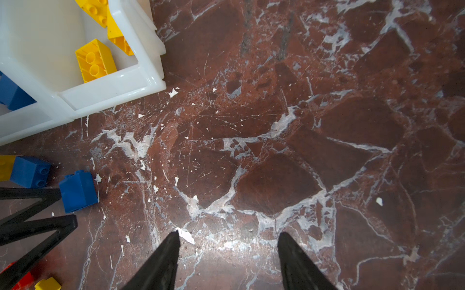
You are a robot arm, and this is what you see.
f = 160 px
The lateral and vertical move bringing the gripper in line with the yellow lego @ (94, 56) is 6.1 inches left and 3.5 inches up.
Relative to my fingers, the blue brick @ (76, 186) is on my left.
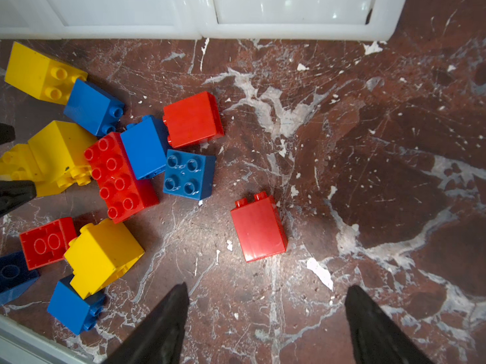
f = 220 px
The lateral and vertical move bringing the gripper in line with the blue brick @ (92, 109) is 5.6 inches left and 1.7 inches up.
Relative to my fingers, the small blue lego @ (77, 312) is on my left.
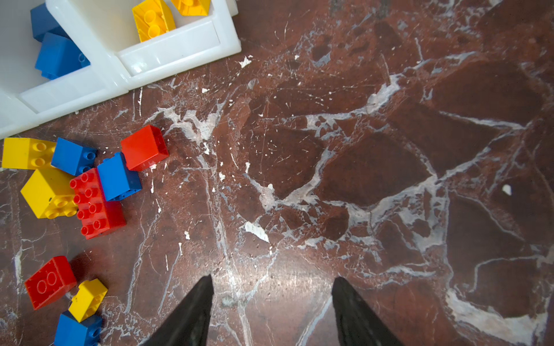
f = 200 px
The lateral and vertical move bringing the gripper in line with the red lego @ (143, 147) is 5.0 inches left and 0.8 inches up.
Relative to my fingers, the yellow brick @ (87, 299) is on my left.
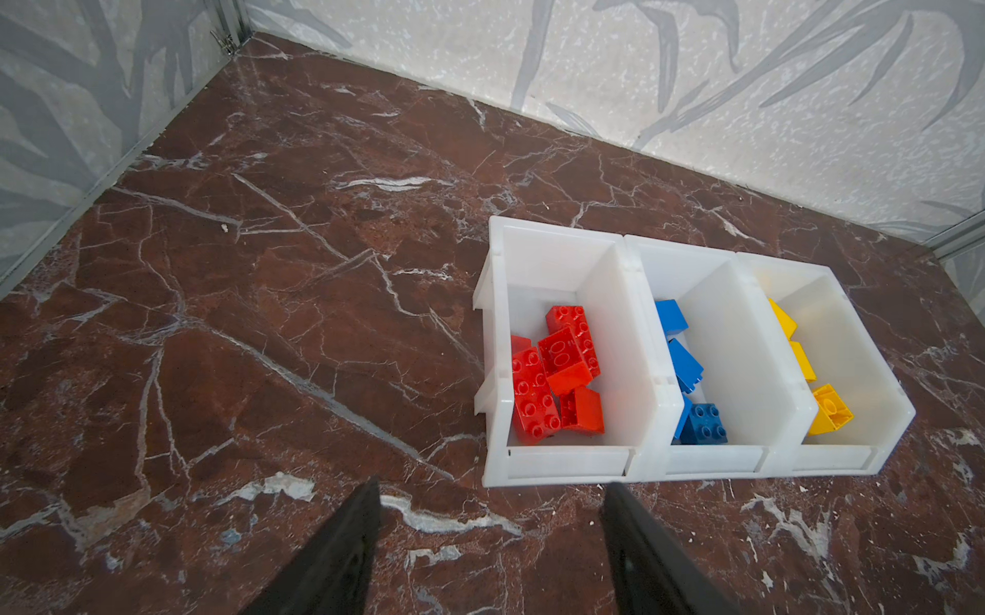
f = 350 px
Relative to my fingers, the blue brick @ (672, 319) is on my right.
